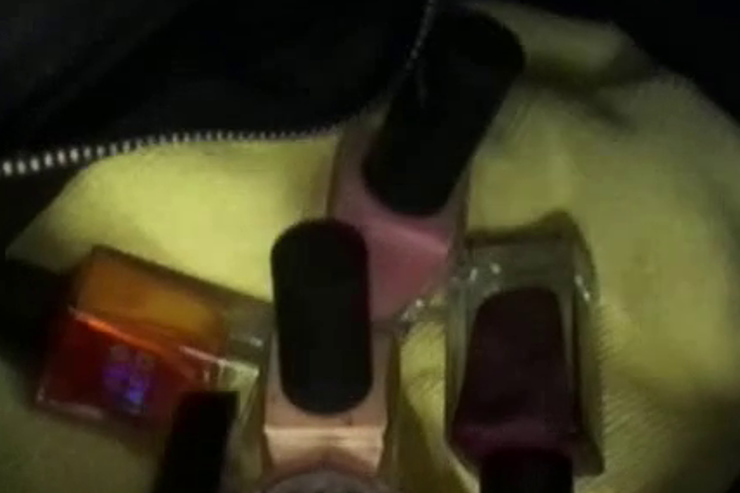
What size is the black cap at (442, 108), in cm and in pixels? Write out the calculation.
Real size ~ 3.9 cm
Edges: (387, 208), (492, 19)
Size in pixels = sqrt((492 - 387)**2 + (208 - 19)**2) = 216 px
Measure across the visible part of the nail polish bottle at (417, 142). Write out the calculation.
Real size ~ 5.1 cm
Edges: (370, 273), (465, 11)
Size in pixels = sqrt((465 - 370)**2 + (273 - 11)**2) = 279 px
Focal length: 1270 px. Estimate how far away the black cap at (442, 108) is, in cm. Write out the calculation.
Distance from the camera = focal length * real size / size in pixels = 1270 * 3.9 / 216 = 22.9 cm
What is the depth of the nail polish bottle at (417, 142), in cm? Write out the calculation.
Distance from the camera = focal length * real size / size in pixels = 1270 * 5.1 / 279 = 23.2 cm
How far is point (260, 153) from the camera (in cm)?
26.1
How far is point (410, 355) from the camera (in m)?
0.261
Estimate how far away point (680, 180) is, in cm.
24.7
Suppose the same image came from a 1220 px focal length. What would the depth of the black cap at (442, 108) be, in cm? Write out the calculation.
Distance from the camera = focal length * real size / size in pixels = 1220 * 3.9 / 216 = 22.0 cm
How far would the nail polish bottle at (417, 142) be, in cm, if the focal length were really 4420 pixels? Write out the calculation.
Distance from the camera = focal length * real size / size in pixels = 4420 * 5.1 / 279 = 80.8 cm
